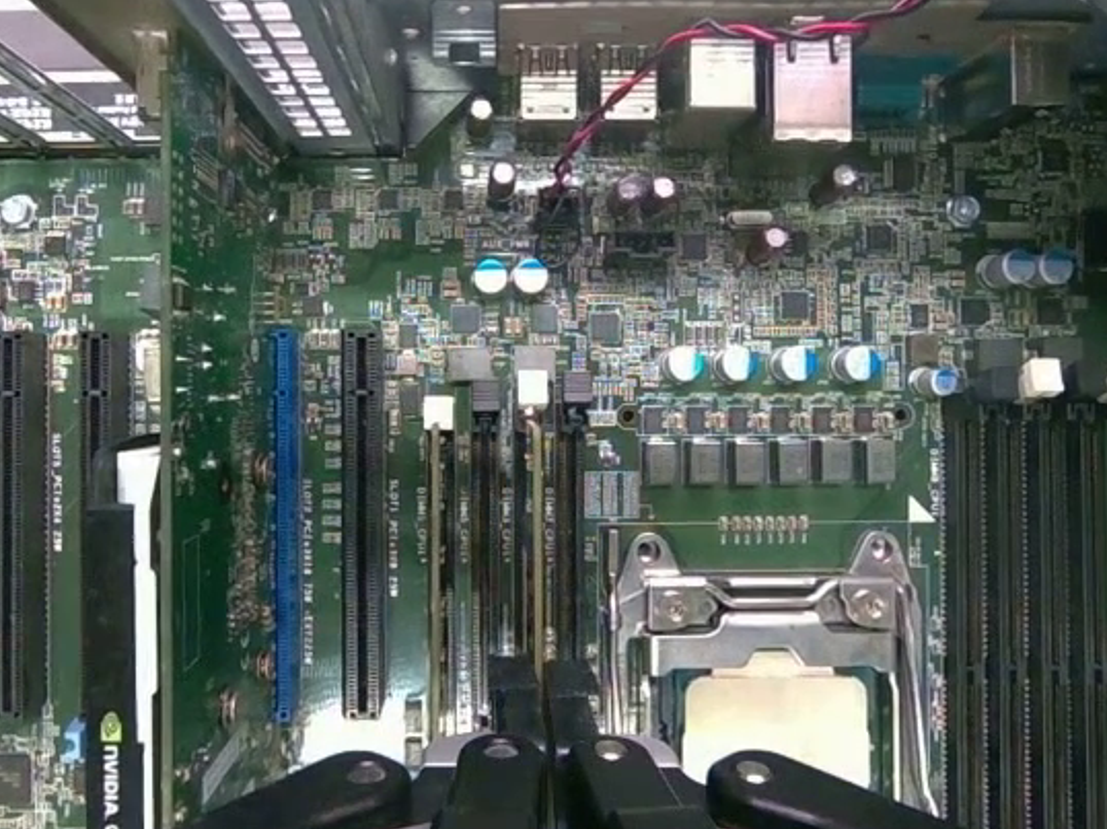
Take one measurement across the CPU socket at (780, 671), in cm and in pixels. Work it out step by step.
True size ≈ 7.5 cm
Opposite edges: (605, 671), (924, 671)
Size in pixels = 924 - 605 = 319 px
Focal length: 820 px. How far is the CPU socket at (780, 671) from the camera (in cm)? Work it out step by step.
Depth = focal length · true size / size in pixels = 820 · 7.5 / 319 = 19.3 cm
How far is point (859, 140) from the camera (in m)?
0.198
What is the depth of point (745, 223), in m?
0.194
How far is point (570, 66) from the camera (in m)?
0.183
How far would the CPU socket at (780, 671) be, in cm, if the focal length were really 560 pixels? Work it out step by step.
Depth = focal length · true size / size in pixels = 560 · 7.5 / 319 = 13.2 cm
